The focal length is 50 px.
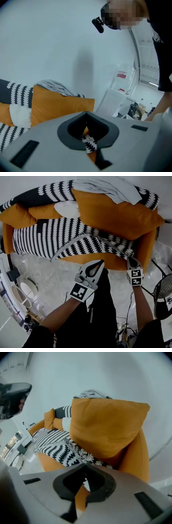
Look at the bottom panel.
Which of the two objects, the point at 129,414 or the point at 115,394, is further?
the point at 115,394

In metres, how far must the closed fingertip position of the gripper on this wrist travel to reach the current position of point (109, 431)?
0.178

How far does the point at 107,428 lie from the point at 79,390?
475 millimetres

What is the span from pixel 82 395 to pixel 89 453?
46.4 cm

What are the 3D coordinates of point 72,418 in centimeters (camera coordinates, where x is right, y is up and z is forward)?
(-11.1, 16.5, 40.3)

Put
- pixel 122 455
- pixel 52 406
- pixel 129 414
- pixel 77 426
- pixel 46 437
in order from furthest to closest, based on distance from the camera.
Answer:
pixel 52 406
pixel 46 437
pixel 77 426
pixel 122 455
pixel 129 414

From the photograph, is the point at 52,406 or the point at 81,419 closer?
the point at 81,419

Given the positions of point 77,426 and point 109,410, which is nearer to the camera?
point 109,410

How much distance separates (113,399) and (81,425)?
24.7cm

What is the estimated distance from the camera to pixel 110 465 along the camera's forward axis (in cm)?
25.4

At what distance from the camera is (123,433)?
18.3 cm

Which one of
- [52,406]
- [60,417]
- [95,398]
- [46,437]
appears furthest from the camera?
[52,406]

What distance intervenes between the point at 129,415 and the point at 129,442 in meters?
0.117

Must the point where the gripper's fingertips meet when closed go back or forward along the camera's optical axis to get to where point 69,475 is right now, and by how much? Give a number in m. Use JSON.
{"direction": "back", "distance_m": 0.046}

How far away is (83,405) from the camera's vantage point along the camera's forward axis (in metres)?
0.287

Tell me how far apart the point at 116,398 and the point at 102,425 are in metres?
0.281

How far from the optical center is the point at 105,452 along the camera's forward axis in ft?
0.768

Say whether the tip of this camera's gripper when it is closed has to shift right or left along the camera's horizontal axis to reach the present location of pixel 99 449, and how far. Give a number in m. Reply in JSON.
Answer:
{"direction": "right", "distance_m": 0.078}

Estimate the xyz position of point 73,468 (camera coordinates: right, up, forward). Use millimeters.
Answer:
(-22, -55, 82)

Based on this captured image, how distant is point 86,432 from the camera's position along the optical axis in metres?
0.317

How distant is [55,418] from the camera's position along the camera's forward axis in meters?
0.723

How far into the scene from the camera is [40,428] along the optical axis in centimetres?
96.1

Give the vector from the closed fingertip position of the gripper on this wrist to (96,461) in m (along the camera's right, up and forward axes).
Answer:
(0.071, -0.090, 0.186)

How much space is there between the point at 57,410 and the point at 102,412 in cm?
80.2

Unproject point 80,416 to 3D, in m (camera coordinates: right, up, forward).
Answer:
(-0.037, 0.142, 0.327)

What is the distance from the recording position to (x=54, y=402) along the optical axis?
69.3 cm

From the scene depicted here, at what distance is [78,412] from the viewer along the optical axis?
0.329m
